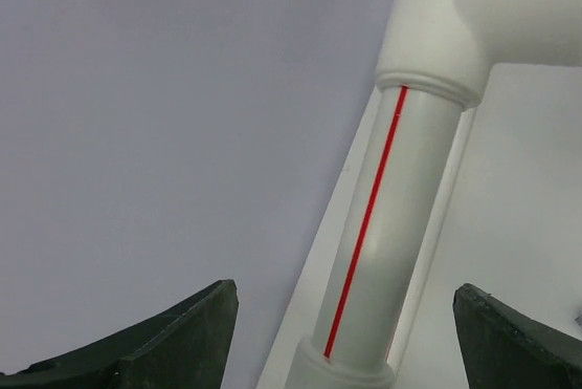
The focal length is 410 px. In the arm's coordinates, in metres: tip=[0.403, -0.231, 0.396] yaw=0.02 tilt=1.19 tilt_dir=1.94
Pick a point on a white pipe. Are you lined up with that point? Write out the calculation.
White pipe: pixel (415, 127)
Spot straight below the gripper: (580, 312)
Offset right in the image ≈ 0.038 m (measured in the arm's xy plane; from this camera angle, the point appears left of the landing spot)
Offset up in the image ≈ 0.049 m
Image right, in the arm's axes = (cos(yaw), sin(yaw)) = (cos(0.02), sin(0.02)) = (1.000, 0.020)
Image up, in the arm's axes = (-sin(yaw), cos(yaw)) = (-0.020, 1.000)
Move = offset right · image right + offset up · image up = 0.038 · (1.000, 0.020) + 0.049 · (-0.020, 1.000) = (0.037, 0.050) m
Target = tip + move = (0.403, -0.231) + (0.037, 0.050) = (0.440, -0.181) m
Distance to move = √(0.037² + 0.050²) = 0.062 m
Lined up (within 0.02 m)? 0.062 ≥ 0.02, so no
